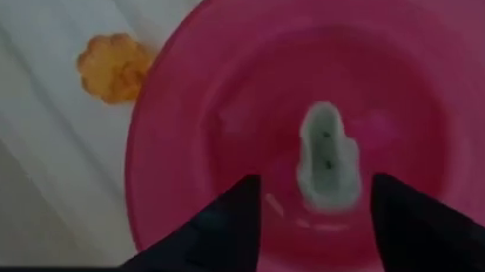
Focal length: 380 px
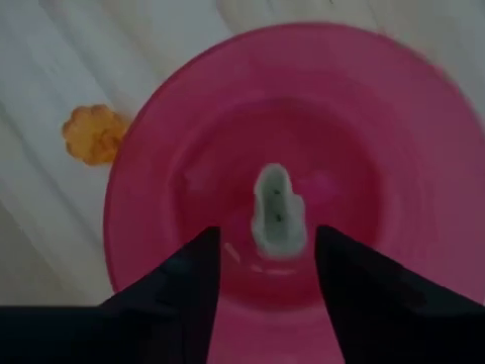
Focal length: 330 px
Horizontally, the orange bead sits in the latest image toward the left.
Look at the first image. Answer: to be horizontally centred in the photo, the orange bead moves right.
